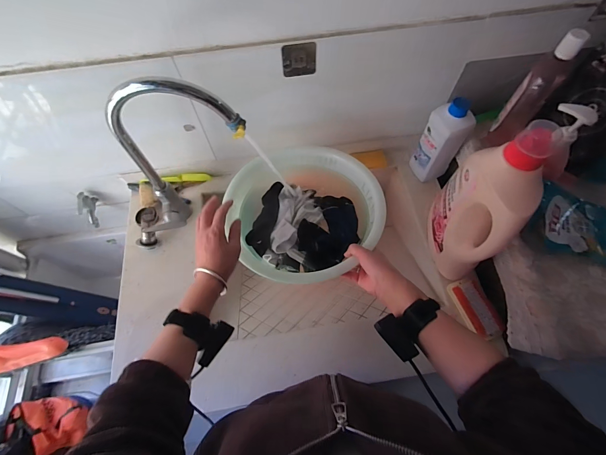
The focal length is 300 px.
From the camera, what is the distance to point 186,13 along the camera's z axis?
2.641 feet

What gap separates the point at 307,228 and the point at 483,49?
0.517 m

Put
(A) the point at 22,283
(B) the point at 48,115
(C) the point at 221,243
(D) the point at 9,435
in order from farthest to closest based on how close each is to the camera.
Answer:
(B) the point at 48,115 > (D) the point at 9,435 > (A) the point at 22,283 > (C) the point at 221,243

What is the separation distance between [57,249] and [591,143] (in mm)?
1579

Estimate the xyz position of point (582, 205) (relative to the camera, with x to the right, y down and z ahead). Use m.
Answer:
(0.596, -0.046, 0.648)

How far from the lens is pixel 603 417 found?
1.349 meters

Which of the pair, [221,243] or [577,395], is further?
[577,395]

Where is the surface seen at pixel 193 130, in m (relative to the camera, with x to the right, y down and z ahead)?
(-0.256, -0.228, 0.712)

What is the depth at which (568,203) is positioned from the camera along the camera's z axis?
0.617 meters

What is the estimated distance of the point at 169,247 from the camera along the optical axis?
2.554 ft

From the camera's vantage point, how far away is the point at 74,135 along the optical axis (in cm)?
133.4

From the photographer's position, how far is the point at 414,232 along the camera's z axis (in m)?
0.824

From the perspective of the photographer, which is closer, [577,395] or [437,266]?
[437,266]

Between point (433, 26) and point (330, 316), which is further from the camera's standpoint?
point (330, 316)

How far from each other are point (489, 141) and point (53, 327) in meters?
1.400

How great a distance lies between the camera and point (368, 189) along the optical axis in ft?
2.177

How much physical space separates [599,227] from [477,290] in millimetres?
263

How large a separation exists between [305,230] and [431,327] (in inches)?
11.89

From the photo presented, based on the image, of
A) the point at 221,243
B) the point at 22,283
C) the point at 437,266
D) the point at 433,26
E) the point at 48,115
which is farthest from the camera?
the point at 48,115

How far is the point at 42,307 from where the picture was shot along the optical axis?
0.964m

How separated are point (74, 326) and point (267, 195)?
34.53 inches

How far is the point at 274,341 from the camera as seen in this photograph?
0.673 metres

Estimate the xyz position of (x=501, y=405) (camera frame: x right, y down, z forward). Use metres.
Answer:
(0.219, 0.196, 0.334)
